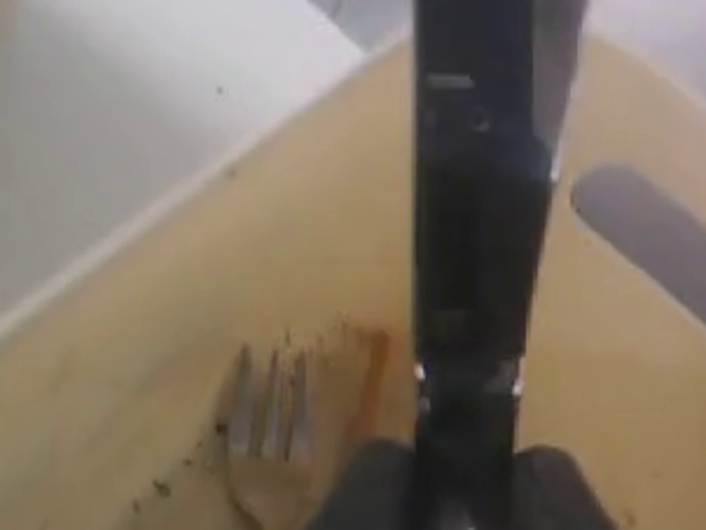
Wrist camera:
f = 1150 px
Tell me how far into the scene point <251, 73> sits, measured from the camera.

About 0.452 m

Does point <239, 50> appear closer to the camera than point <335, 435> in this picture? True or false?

False

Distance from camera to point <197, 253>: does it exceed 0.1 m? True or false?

True

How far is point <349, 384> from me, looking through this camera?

About 0.368 m

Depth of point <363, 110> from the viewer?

About 0.277 m

